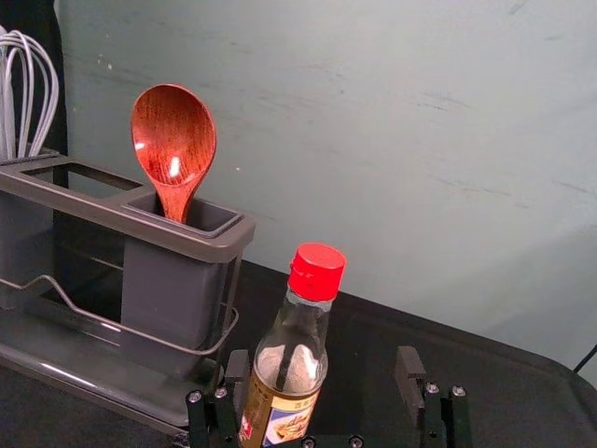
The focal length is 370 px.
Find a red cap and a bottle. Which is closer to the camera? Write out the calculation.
Red cap: at (318, 265), depth ≈ 19.8 cm
Bottle: at (291, 357), depth ≈ 21.8 cm
Comparison: 19.8 < 21.8
Answer: red cap
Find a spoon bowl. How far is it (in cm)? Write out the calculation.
Location: (173, 128)
Opposite edges: (150, 88), (197, 186)
Apparent size = sqrt((197 - 150)^2 + (186 - 88)^2) = 109 px
Actual size ≈ 6.9 cm
Depth = focal length * actual size / apparent size = 370 * 6.9 / 109 = 23.4 cm
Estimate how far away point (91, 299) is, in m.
0.381
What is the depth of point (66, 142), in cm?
85.6
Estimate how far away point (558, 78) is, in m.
0.621
